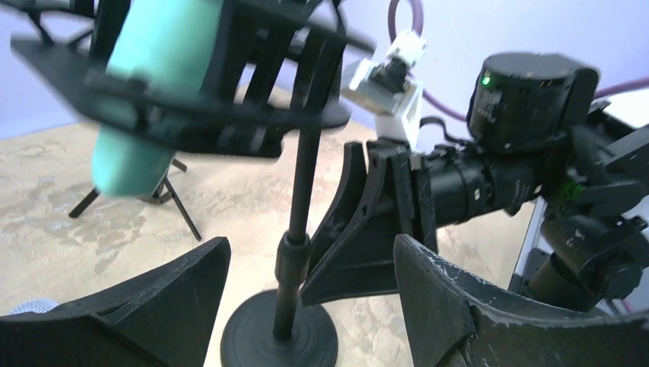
Input: Suppose a leash fixed at the camera lets a toy go as far as the teal microphone located at [166, 47] at most. Could the toy get to the pole located at [293, 264]?
Output: no
Input: Suppose the picture is shown in a mirror. Does the teal microphone located at [166, 47] then appear on the right?
Output: yes
Input: If the pole located at [293, 264] were pushed sideways until it fit snugly against the teal microphone located at [166, 47], which way would it travel in the photo, right or left?
Output: left
